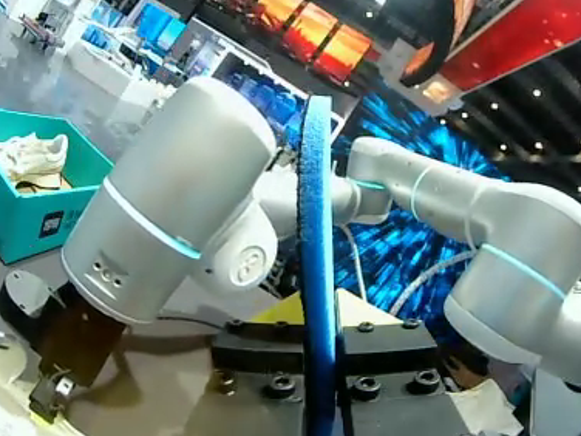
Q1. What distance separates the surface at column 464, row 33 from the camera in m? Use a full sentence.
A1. The surface at column 464, row 33 lies at roughly 4.52m from the camera.

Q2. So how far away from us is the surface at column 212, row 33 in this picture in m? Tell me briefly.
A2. The depth of the surface at column 212, row 33 is 6.04m.

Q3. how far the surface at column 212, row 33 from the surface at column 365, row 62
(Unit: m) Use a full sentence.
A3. The estimated distance from the surface at column 365, row 62 to the surface at column 212, row 33 is 3.46m.

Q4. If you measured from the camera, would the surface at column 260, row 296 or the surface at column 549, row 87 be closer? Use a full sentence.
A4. Of the surface at column 260, row 296 and the surface at column 549, row 87, the shallower in depth is the surface at column 260, row 296.

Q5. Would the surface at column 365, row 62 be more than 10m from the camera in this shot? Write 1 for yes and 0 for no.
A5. 0

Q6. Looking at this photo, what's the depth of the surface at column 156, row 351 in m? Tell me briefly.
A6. The surface at column 156, row 351 sits 0.52m from the camera.

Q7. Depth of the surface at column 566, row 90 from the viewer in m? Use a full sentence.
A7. The surface at column 566, row 90 has a depth from the camera of 4.05m.

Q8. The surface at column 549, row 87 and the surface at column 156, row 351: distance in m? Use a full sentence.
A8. The surface at column 549, row 87 and the surface at column 156, row 351 sit about 6.83m from each other.

